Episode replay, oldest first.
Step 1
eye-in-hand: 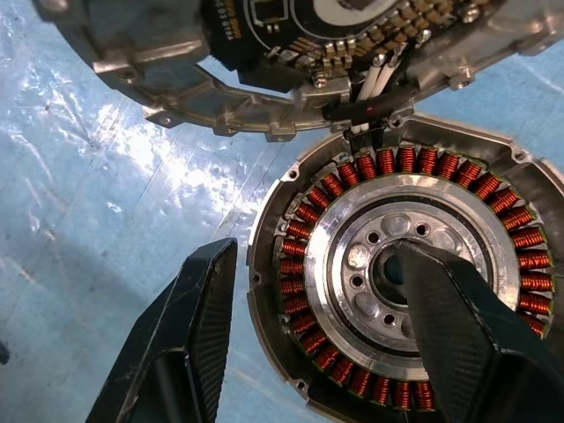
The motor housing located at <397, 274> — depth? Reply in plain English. The depth is 11.0 centimetres.
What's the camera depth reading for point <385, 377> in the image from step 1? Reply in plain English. I'd estimate 10.6 centimetres.
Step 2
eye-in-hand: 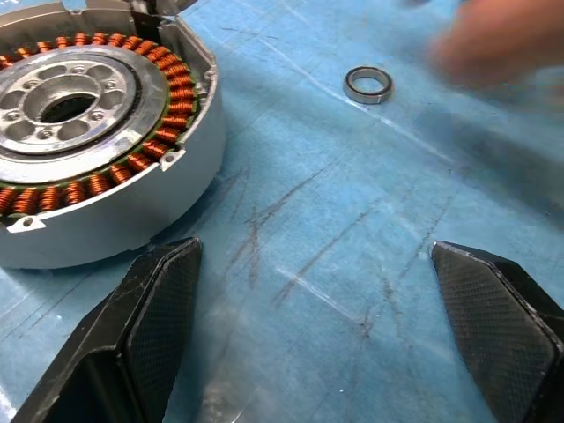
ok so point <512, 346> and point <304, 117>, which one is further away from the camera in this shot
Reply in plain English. I think point <304, 117>.
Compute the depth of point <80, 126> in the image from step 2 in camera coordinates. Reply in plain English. Roughly 10.0 centimetres from the viewpoint.
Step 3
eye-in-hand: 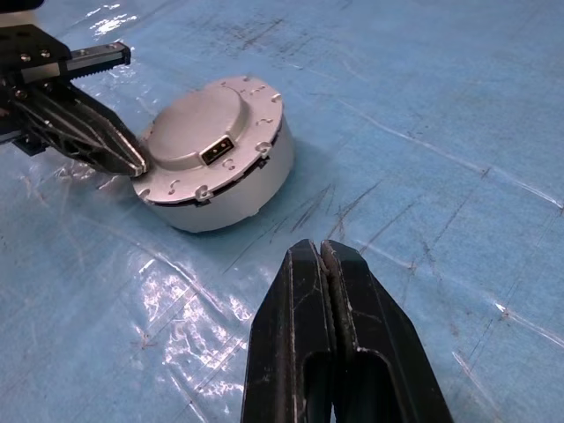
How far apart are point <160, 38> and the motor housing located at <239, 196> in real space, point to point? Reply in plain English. I get 29.3 centimetres.
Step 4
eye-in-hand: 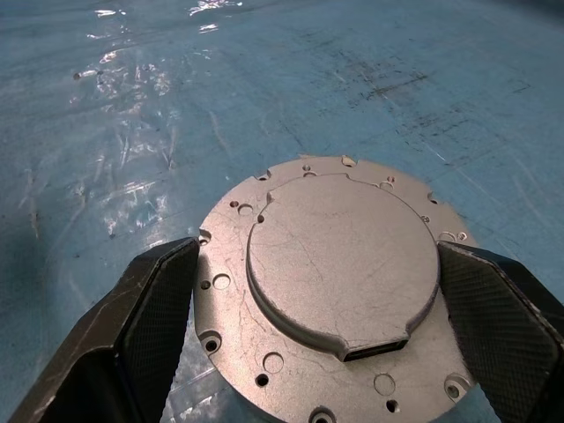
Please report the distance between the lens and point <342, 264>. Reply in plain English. The camera is 9.2 centimetres from point <342, 264>.
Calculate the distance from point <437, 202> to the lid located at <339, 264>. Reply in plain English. Roughly 4.8 centimetres in a straight line.
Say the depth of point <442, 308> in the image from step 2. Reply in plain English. The camera is 9.8 centimetres from point <442, 308> in the image from step 2.
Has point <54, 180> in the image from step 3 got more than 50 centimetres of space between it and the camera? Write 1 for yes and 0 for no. 0
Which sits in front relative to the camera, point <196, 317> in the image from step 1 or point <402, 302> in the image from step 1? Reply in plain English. Point <196, 317> in the image from step 1 sits closer.
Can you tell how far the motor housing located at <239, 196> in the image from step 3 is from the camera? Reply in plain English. The camera is 17.1 centimetres from the motor housing located at <239, 196> in the image from step 3.
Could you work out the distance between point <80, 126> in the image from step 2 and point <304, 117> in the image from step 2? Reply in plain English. Looks like 7.9 centimetres.
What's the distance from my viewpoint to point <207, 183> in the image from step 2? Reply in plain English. Depth: 10.7 centimetres.
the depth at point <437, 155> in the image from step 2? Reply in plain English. Roughly 12.7 centimetres from the viewpoint.
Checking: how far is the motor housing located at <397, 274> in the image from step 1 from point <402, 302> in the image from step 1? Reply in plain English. I get 0.9 centimetres.
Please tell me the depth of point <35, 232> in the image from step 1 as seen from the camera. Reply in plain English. It's about 17.8 centimetres away.
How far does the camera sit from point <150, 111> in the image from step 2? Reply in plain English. Close to 10.3 centimetres.
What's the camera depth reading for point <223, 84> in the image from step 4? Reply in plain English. It's about 25.4 centimetres away.
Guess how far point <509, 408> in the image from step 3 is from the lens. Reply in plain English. It's 12.4 centimetres away.
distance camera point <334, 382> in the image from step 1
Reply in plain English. Maybe 11.0 centimetres.
